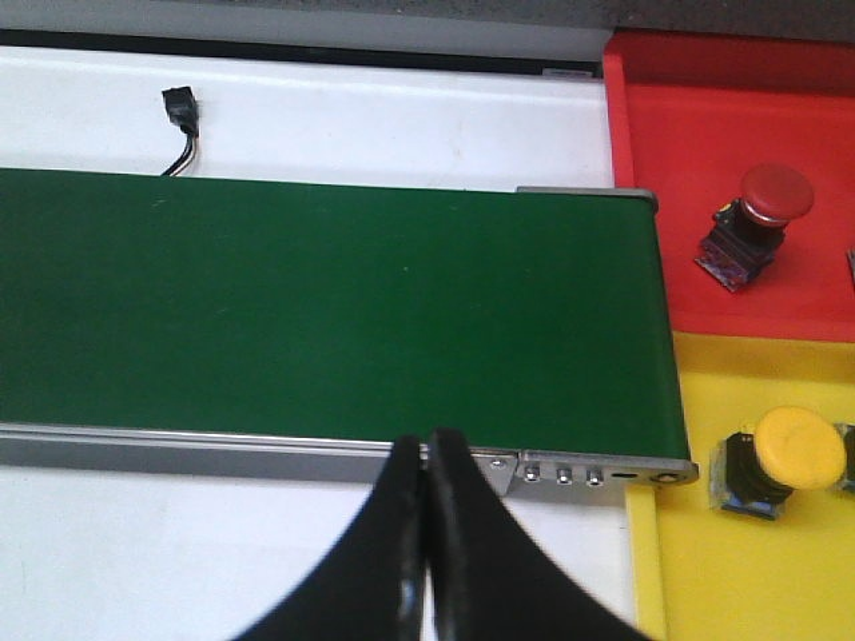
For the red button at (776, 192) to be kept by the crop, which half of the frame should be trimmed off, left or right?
Left.
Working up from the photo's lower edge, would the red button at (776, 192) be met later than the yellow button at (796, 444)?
Yes.
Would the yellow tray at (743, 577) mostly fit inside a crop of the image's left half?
No.
